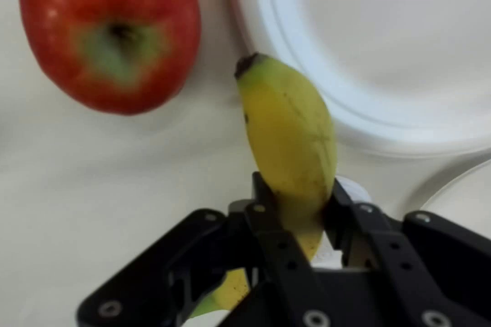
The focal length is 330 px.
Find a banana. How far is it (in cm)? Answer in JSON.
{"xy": [287, 117], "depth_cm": 12.5}
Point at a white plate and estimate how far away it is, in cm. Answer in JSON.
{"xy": [410, 62], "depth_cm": 17.9}
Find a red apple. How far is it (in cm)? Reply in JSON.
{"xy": [113, 46], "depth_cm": 11.9}
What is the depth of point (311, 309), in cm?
7.1
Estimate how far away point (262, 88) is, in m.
0.126
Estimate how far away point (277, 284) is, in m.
0.080
